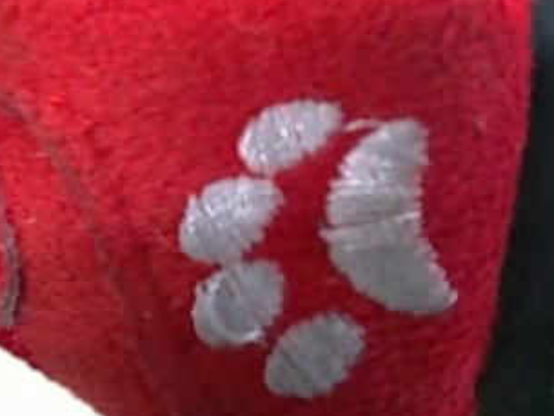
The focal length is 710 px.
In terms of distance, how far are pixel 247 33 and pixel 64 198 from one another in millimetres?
18

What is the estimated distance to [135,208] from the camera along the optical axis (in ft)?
0.170

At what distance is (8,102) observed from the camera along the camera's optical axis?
5.4 centimetres

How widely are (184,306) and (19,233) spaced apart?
14 millimetres

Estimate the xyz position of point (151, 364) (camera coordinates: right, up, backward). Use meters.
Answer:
(-0.010, -0.012, -0.053)

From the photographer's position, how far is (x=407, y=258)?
0.052 m

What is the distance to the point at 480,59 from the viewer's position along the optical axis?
0.051 meters

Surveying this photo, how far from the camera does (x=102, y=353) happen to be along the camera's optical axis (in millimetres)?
54

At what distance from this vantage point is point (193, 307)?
0.052 m

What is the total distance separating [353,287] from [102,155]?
0.067 feet

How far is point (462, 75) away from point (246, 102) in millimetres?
15

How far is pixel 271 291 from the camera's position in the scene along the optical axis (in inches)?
2.06

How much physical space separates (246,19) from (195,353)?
24 millimetres

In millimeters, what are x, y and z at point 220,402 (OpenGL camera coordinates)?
(-4, -15, -54)

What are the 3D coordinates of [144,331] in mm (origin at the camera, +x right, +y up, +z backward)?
(-10, -9, -53)

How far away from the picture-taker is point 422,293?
0.172 feet

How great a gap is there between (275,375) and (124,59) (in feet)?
0.083

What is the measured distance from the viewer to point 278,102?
5.2 centimetres
